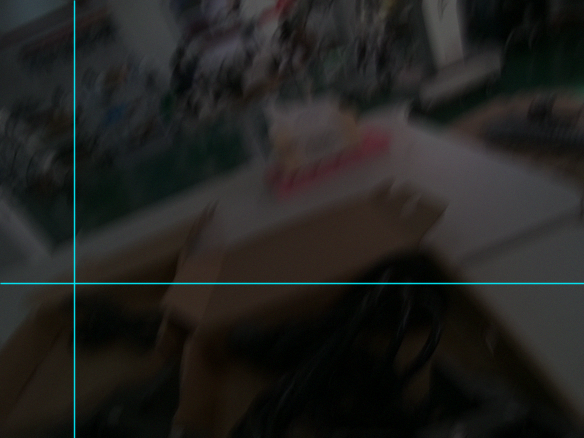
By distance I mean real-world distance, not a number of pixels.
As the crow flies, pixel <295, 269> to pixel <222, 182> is 50.8 centimeters.
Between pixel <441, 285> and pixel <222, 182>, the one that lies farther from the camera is pixel <222, 182>.
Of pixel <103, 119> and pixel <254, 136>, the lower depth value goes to pixel <254, 136>.
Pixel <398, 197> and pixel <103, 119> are 589.8 centimeters apart.
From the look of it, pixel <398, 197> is 45.8 centimeters from the camera.
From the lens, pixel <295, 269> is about 39.8 centimeters away.
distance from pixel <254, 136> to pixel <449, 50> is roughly 135.8 centimeters
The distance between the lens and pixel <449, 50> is 224.7 centimeters.
